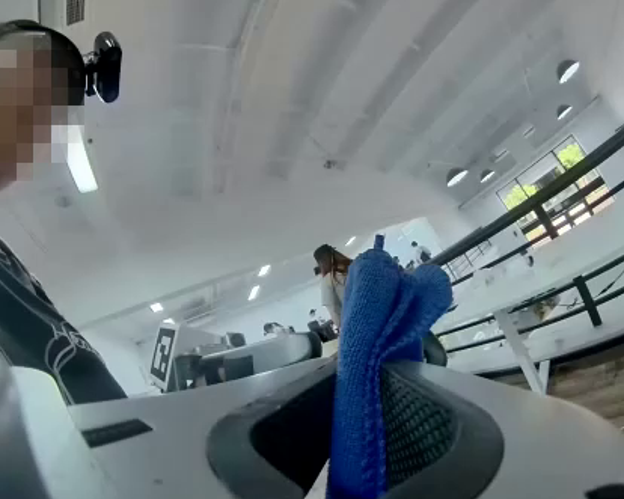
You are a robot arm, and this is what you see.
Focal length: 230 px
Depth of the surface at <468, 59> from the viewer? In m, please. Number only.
2.7

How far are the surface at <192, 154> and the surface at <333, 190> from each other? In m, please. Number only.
2.6

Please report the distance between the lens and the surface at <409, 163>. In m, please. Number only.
5.1

